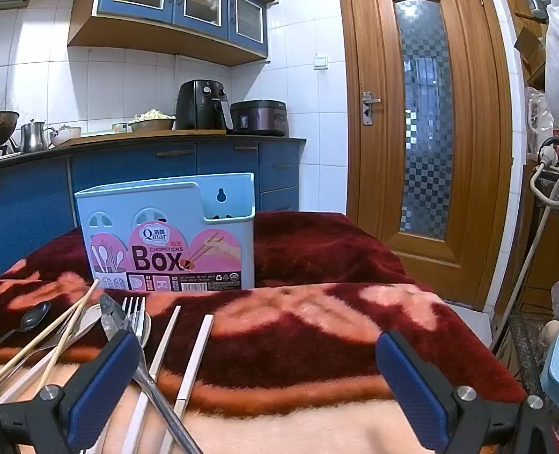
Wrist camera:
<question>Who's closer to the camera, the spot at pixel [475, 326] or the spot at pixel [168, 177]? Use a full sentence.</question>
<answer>In the depth comparison of the spot at pixel [475, 326] and the spot at pixel [168, 177], the closer one is the spot at pixel [168, 177].</answer>
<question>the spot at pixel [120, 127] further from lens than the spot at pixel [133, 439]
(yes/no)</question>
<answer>yes</answer>
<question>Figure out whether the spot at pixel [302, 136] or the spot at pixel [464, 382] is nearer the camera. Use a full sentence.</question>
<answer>Of the spot at pixel [464, 382] and the spot at pixel [302, 136], the camera is closer to the spot at pixel [464, 382].</answer>
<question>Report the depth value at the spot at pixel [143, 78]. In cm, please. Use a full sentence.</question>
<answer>Measured from the camera, the spot at pixel [143, 78] is 120.4 centimetres away.</answer>
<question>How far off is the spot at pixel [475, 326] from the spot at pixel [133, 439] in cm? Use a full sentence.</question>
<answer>Between the spot at pixel [133, 439] and the spot at pixel [475, 326], the distance is 149.9 centimetres.</answer>
